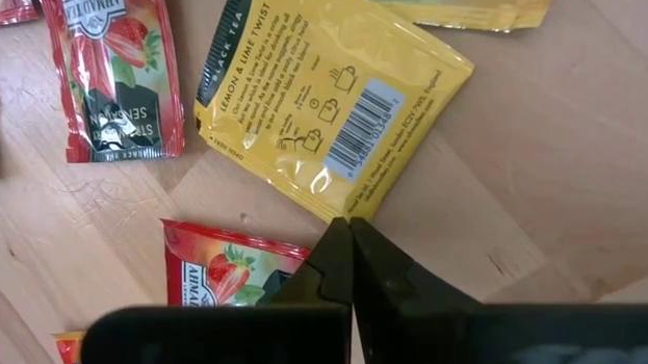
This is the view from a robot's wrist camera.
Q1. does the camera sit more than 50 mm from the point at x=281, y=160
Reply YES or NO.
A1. YES

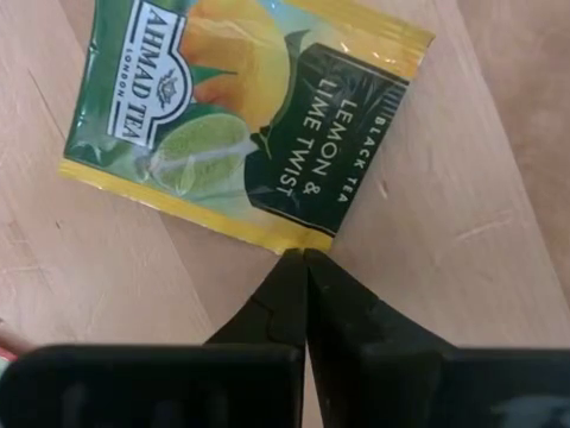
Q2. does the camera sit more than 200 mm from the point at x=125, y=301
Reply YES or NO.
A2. NO

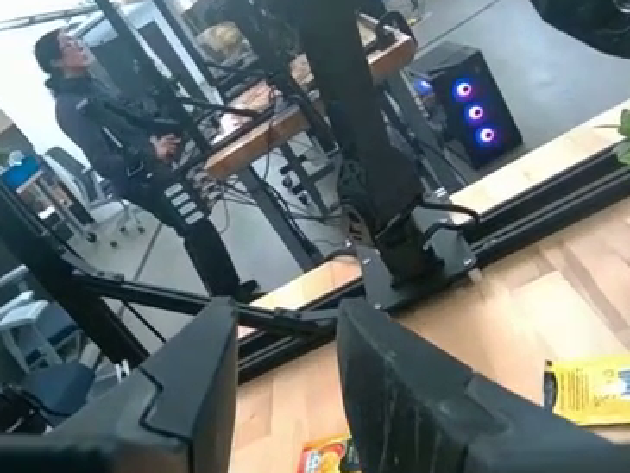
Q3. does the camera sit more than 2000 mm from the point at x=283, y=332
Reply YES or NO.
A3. NO

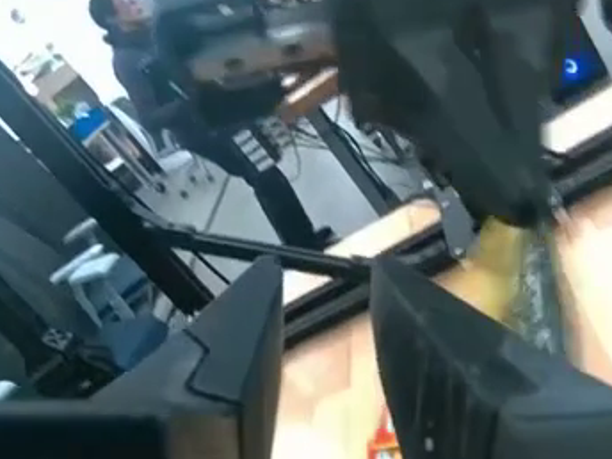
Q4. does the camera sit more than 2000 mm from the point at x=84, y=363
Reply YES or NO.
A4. NO

